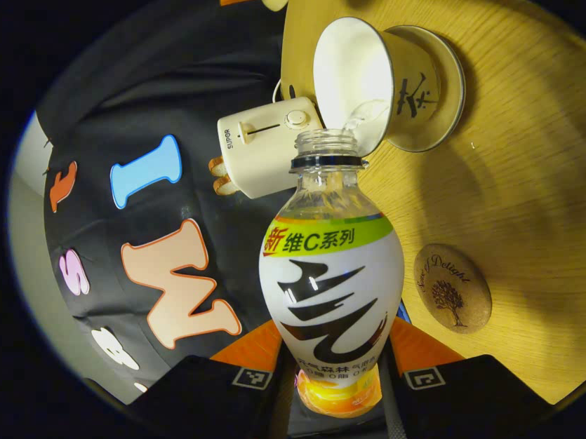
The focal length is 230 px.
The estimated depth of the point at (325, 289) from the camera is 0.08 meters.
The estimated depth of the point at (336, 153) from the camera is 0.10 meters.
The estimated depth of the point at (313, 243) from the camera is 0.09 meters.
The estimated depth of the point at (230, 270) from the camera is 0.67 meters.
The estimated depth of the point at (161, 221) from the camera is 0.64 meters.
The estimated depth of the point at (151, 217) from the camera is 0.64 meters.
